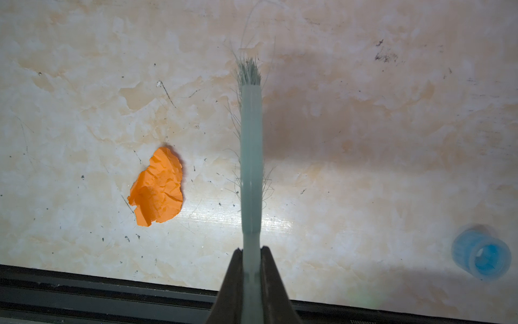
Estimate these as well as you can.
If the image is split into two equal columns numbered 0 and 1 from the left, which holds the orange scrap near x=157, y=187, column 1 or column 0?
column 0

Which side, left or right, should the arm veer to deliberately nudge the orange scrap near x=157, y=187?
left

